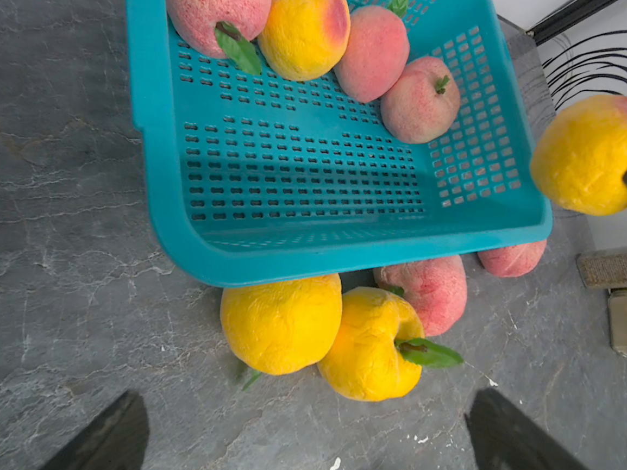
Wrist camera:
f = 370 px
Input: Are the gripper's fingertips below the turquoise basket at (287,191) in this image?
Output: yes
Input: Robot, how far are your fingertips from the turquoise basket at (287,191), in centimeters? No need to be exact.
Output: 22
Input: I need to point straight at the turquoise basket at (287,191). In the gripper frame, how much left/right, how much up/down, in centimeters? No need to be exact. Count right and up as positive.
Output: -2, -4
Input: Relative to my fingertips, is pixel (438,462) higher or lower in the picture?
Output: lower
